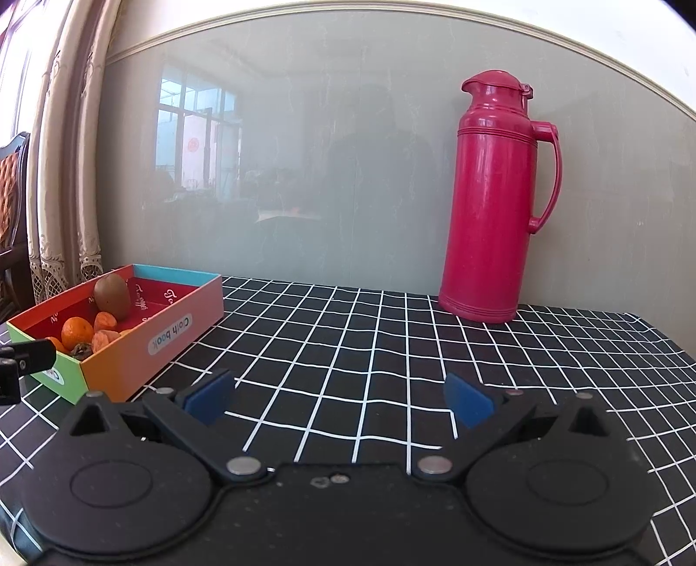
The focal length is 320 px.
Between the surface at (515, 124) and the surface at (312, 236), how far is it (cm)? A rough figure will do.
39 cm
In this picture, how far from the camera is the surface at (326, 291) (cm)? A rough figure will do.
53 cm
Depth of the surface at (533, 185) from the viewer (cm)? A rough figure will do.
39 cm
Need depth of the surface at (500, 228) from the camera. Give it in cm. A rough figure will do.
41 cm
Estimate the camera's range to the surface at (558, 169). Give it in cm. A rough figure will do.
35 cm
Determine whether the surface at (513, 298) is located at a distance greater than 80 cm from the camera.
no
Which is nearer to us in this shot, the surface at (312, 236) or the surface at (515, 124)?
the surface at (515, 124)
